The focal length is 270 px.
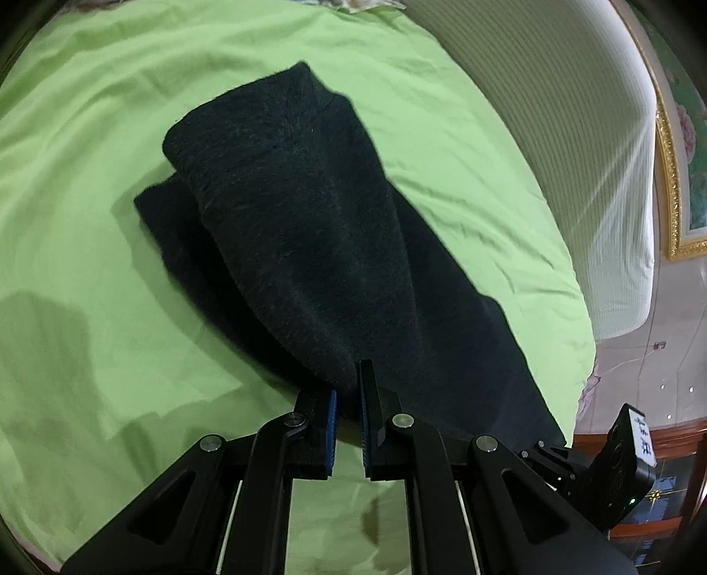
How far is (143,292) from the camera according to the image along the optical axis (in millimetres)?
101

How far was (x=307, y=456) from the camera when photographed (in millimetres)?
64

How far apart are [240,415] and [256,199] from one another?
9.9cm

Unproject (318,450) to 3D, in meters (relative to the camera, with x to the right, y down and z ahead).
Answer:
(-0.008, 0.043, 0.067)

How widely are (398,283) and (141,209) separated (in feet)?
0.463

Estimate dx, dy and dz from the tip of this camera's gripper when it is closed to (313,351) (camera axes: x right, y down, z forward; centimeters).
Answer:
(-1.3, -1.3, -2.8)

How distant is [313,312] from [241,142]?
7.5cm

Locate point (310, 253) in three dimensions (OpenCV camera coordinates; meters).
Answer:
(-0.015, -0.016, 0.111)

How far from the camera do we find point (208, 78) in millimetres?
117

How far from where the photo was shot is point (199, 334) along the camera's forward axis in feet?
0.364

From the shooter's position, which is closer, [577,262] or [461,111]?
[461,111]

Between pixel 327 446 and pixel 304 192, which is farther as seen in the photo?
pixel 304 192

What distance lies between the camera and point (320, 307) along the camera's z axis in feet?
0.386

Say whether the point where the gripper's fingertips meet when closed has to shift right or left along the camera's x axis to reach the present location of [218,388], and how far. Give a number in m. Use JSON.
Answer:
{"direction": "left", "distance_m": 0.062}

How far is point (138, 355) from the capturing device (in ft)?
0.314

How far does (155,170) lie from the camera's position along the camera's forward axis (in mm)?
105

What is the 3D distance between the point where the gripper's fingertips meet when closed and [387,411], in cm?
4.9

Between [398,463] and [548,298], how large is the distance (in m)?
0.443

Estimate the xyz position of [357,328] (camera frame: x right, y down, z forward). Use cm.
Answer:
(0.5, 1.7, 13.2)

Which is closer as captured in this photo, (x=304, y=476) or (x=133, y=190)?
(x=304, y=476)

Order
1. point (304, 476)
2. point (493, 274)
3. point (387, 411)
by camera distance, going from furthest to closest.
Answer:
point (493, 274) → point (387, 411) → point (304, 476)

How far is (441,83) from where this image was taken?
10.43 inches

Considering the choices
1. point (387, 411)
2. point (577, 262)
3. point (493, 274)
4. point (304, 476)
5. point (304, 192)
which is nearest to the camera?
point (304, 476)

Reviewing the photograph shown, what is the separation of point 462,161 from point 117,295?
1.060ft

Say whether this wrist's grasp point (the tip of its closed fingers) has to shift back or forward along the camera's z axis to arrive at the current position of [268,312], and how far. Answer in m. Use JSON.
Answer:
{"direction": "back", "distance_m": 0.034}

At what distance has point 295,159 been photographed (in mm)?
105

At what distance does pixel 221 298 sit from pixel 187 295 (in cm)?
1.8
